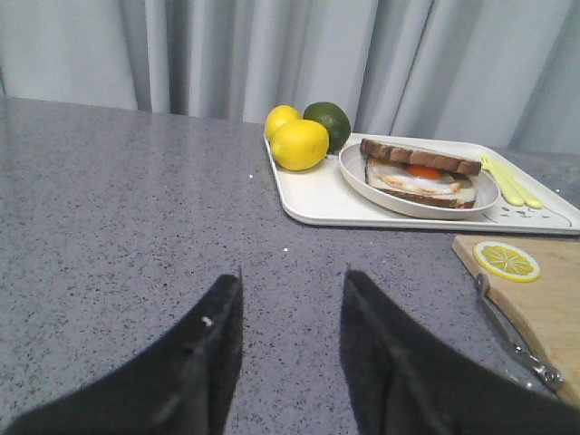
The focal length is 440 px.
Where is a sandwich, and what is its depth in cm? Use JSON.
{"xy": [421, 176], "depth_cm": 53.3}
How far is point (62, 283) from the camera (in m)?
0.335
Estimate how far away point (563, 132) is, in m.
0.819
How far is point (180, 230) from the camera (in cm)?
41.7
